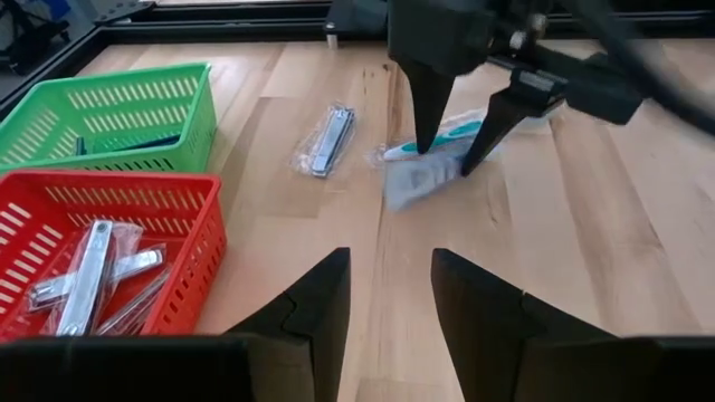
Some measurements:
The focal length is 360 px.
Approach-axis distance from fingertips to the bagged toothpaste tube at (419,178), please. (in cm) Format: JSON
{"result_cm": 16.3}
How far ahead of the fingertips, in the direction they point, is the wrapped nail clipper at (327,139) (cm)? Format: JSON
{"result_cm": 21.0}
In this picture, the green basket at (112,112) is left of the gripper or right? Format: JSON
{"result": "left"}
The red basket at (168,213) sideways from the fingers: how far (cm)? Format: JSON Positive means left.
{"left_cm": 14.1}
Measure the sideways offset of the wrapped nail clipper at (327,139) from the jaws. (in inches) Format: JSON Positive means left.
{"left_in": 1.5}
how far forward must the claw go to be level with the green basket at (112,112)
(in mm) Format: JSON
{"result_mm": 242}
